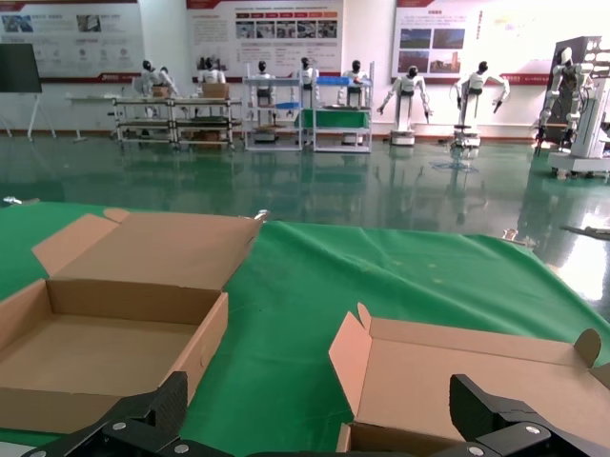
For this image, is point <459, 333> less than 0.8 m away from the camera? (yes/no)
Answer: yes
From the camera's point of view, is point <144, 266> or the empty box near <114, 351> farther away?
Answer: point <144, 266>
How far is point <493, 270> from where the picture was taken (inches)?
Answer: roughly 25.9 in
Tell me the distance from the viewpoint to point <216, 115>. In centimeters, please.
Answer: roughly 489.6 cm
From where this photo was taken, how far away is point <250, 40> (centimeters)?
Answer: roughly 503.5 cm
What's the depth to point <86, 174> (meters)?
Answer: roughly 3.699 m
